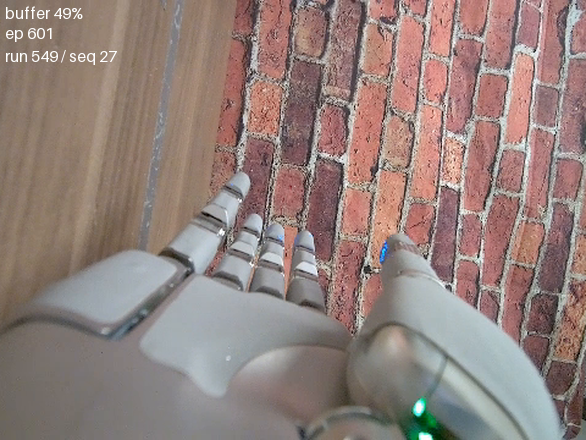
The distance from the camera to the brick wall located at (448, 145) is 572 mm.
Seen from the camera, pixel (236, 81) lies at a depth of 505 mm.
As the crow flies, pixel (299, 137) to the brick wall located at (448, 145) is 317 mm.
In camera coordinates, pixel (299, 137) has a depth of 521 mm.
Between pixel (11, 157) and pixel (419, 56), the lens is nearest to pixel (11, 157).
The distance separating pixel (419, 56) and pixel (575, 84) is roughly 362 mm.
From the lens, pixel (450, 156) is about 573 mm away.
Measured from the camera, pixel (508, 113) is 586 mm away.
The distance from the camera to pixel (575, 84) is 597 mm.
